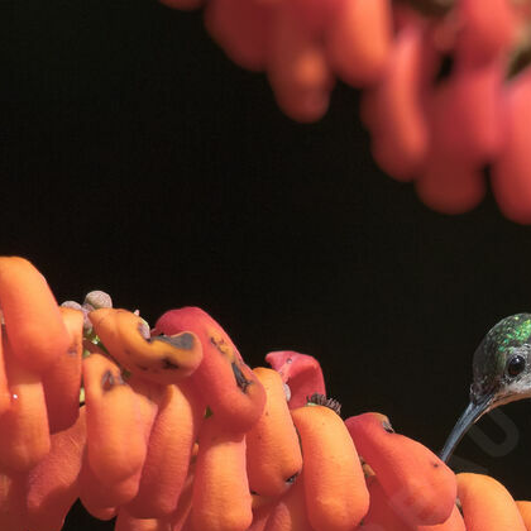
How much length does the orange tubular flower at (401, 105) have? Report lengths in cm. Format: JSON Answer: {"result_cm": 4}
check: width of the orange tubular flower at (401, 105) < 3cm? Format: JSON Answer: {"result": true}
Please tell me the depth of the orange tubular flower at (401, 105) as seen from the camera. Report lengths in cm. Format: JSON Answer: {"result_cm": 47}
